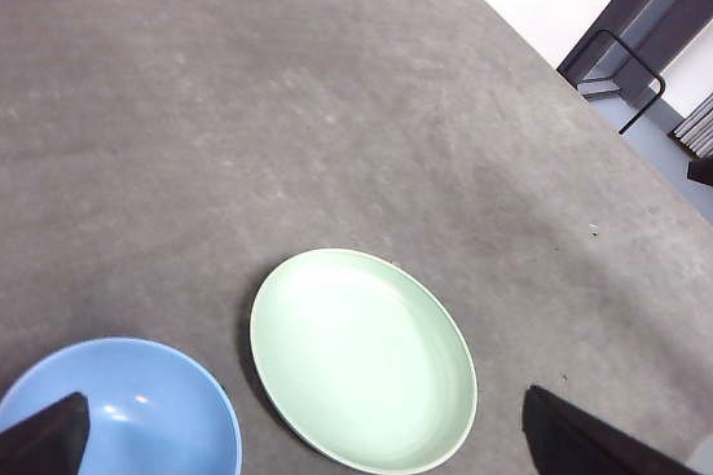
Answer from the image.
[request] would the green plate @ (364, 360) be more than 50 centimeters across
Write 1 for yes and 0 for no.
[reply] 0
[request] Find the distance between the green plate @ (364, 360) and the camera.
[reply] about 49.1 centimeters
